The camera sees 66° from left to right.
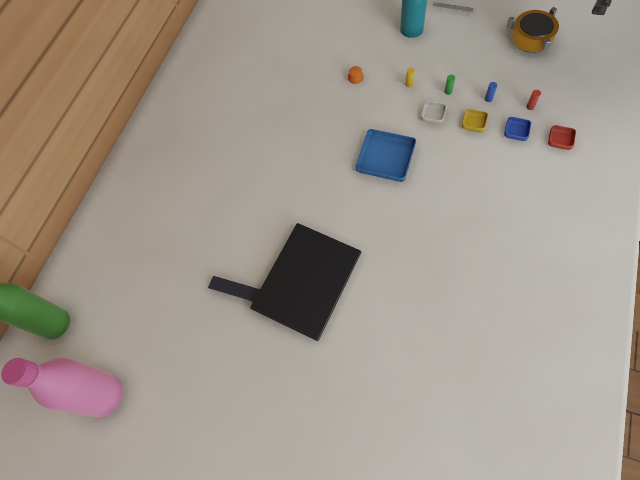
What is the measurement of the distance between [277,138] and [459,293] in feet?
1.892

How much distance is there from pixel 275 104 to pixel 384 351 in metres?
0.688

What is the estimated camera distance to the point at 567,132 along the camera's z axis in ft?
3.788

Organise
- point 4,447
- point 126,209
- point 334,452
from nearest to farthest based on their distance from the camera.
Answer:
1. point 334,452
2. point 4,447
3. point 126,209

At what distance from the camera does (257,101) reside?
1.284 meters

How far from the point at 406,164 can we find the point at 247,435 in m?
0.685

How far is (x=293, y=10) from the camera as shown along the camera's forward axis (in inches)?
55.62

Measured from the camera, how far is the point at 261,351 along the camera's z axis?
1007mm

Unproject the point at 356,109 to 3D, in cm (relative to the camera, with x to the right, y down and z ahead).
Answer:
(9.2, -33.0, 124.4)

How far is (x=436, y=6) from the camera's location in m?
1.366

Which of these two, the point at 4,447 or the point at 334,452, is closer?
the point at 334,452

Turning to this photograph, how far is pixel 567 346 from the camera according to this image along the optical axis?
957 millimetres

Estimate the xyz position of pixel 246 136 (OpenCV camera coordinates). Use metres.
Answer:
(-0.185, -0.261, 1.240)

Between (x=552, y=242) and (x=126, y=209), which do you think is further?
(x=126, y=209)

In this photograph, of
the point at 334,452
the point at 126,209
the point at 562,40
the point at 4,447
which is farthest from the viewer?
the point at 562,40

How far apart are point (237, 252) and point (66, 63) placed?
54.3 cm

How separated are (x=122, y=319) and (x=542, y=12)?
1265 mm

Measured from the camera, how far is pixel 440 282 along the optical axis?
1.034 meters

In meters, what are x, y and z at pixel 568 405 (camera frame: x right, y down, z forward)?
(0.461, 0.307, 0.913)

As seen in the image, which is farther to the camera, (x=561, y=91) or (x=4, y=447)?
(x=561, y=91)

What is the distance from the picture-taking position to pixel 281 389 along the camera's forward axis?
972 millimetres

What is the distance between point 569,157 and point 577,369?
484 millimetres

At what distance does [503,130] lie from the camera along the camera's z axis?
3.863 feet
